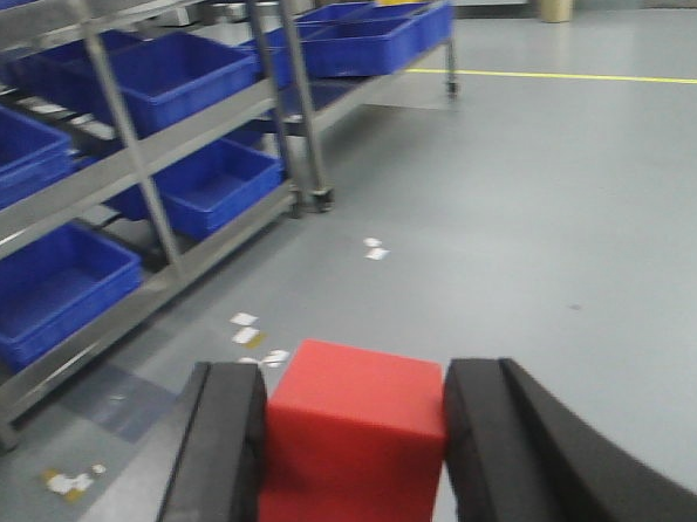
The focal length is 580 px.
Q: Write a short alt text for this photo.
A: A gripper holds an object above a grey floor, with bins on metal shelving to the left.
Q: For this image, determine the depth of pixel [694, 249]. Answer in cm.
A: 175 cm
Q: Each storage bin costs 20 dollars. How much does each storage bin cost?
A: Each storage bin costs 20 dollars.
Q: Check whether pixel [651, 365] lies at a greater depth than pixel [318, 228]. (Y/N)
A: N
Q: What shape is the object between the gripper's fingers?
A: Roughly a box shape
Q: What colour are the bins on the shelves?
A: The bins on the shelves are blue.
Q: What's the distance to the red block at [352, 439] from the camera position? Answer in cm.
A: 11 cm
